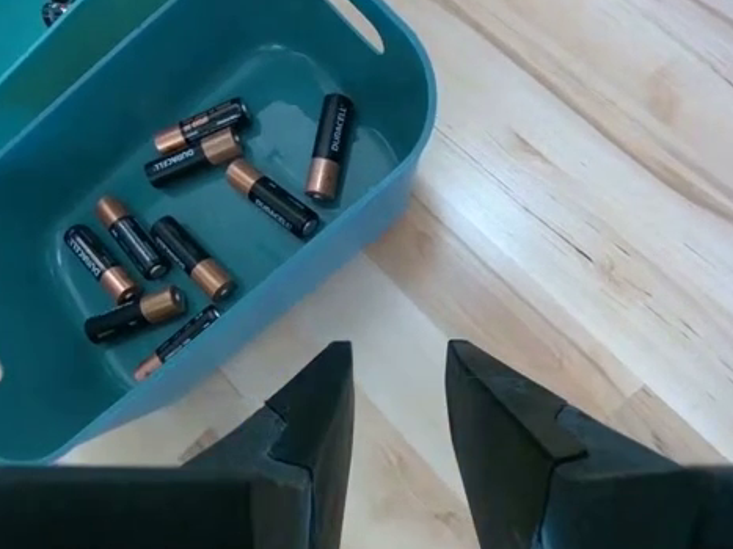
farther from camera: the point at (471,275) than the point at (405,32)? Yes.
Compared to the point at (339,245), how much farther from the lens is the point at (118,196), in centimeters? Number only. 7.4
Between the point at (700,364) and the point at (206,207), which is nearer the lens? point at (700,364)
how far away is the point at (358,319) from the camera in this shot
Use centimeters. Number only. 23.3
